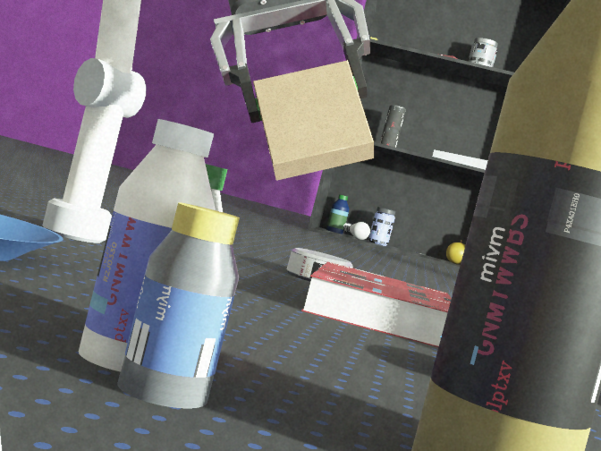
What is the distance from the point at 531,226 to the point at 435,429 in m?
0.10

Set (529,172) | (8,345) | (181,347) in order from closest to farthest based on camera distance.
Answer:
(529,172) → (181,347) → (8,345)

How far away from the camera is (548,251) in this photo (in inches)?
13.32

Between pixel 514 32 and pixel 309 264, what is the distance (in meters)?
1.81

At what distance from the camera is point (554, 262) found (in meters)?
0.34

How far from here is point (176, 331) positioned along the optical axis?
14.54 inches

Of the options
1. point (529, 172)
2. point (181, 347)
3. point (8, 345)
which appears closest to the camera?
point (529, 172)

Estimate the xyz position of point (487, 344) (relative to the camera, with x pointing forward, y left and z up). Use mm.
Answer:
(347, -81, -52)

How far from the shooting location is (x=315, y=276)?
775 mm

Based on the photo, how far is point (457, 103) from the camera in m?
2.61

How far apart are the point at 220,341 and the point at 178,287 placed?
0.118ft

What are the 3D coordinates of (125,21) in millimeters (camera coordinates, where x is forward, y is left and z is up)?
(883, 189, 220)

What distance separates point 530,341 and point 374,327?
431 millimetres

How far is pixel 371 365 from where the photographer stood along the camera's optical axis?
59.0cm

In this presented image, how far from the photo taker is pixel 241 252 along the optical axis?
1205 mm

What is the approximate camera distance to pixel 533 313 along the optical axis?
0.34 metres

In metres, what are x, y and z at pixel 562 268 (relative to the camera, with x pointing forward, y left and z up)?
(0.337, -0.110, -0.018)

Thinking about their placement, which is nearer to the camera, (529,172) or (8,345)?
(529,172)

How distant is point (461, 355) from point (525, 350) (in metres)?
0.03

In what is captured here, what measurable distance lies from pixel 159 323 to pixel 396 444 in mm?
133

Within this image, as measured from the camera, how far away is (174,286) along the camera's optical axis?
0.37 metres
